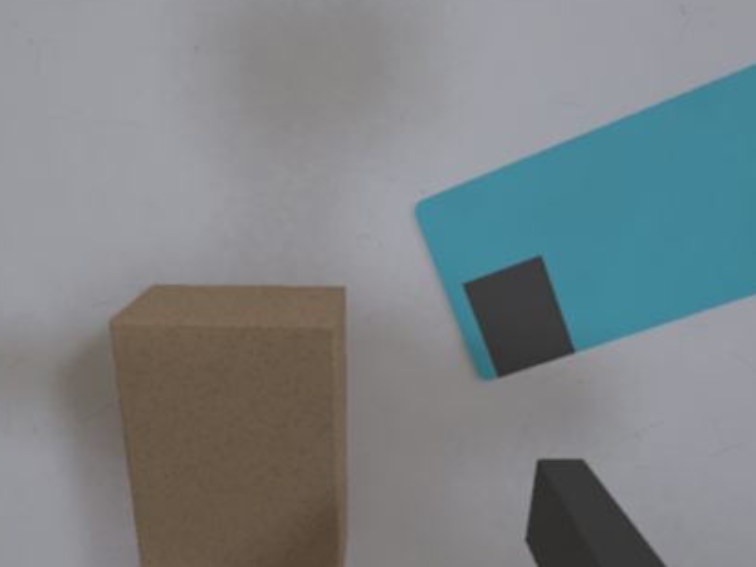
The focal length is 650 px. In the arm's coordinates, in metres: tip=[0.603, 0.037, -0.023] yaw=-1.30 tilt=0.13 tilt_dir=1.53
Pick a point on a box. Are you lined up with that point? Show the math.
Box: at (237, 439)
Going straight down, the gripper lands at: (287, 395)
Error right in the picture ≈ -0.012 m
Error up in the picture ≈ -0.013 m
Picture right, in the arm's axes = (cos(yaw), sin(yaw)) = (cos(-1.30), sin(-1.30)) = (0.267, -0.964)
Picture up, in the arm's axes = (-sin(yaw), cos(yaw)) = (0.964, 0.267)
Move = error right × picture right + error up × picture up = -0.012 × (0.267, -0.964) + (-0.013) × (0.964, 0.267) = (-0.016, 0.008) m
New position = tip + move = (0.603, 0.037) + (-0.016, 0.008) = (0.587, 0.045) m
Distance to move = √((-0.016)² + 0.008²) = 0.018 m
Lined up (within 0.02 m)? 0.018 < 0.02, so yes
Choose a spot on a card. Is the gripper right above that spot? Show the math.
Card: at (624, 226)
Going straight down, the gripper lands at: (287, 395)
Error right in the picture ≈ 0.081 m
Error up in the picture ≈ 0.037 m
Picture right, in the arm's axes = (cos(yaw), sin(yaw)) = (cos(-1.30), sin(-1.30)) = (0.267, -0.964)
Picture up, in the arm's axes = (-sin(yaw), cos(yaw)) = (0.964, 0.267)
Move = error right × picture right + error up × picture up = 0.081 × (0.267, -0.964) + 0.037 × (0.964, 0.267) = (0.057, -0.068) m
New position = tip + move = (0.603, 0.037) + (0.057, -0.068) = (0.660, -0.031) m
Distance to move = √(0.057² + (-0.068)²) = 0.089 m
Lined up (within 0.02 m)? 0.089 ≥ 0.02, so no
